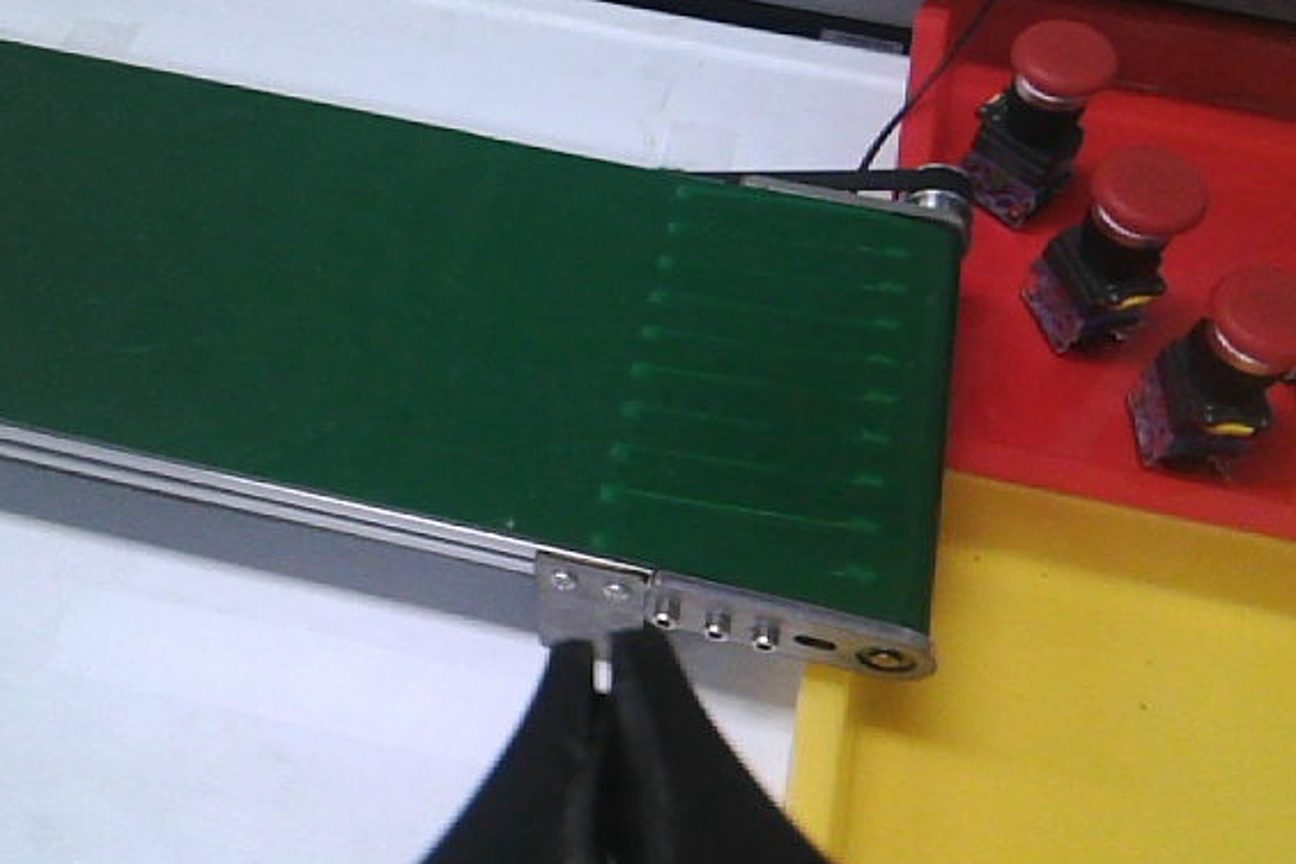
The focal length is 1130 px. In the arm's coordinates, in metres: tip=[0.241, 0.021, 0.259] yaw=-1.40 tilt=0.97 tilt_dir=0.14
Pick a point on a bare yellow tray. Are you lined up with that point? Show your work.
Bare yellow tray: pixel (1113, 789)
Where the gripper would land, going straight down: below the image
Offset right in the image ~ 0.158 m
Offset up in the image ~ 0.064 m
Image right, in the arm's axes = (cos(yaw), sin(yaw)) = (cos(-1.40), sin(-1.40)) = (0.170, -0.985)
Image up, in the arm's axes = (-sin(yaw), cos(yaw)) = (0.985, 0.170)
Move = offset right * image right + offset up * image up = 0.158 * (0.170, -0.985) + 0.064 * (0.985, 0.170) = (0.090, -0.145) m
Target = tip + move = (0.241, 0.021) + (0.090, -0.145) = (0.331, -0.124) m
Length of the move = sqrt(0.090**2 + (-0.145)**2) = 0.171 m
Lined up (within 0.02 m)? 0.171 >= 0.02, so no
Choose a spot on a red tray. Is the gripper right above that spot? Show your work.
Red tray: pixel (1030, 419)
Where the gripper would land, going straight down: below the image
Offset right in the image ~ 0.162 m
Offset up in the image ~ 0.198 m
Image right, in the arm's axes = (cos(yaw), sin(yaw)) = (cos(-1.40), sin(-1.40)) = (0.170, -0.985)
Image up, in the arm's axes = (-sin(yaw), cos(yaw)) = (0.985, 0.170)
Move = offset right * image right + offset up * image up = 0.162 * (0.170, -0.985) + 0.198 * (0.985, 0.170) = (0.223, -0.126) m
Target = tip + move = (0.241, 0.021) + (0.223, -0.126) = (0.464, -0.105) m
Length of the move = sqrt(0.223**2 + (-0.126)**2) = 0.256 m
Lined up (within 0.02 m)? 0.256 >= 0.02, so no
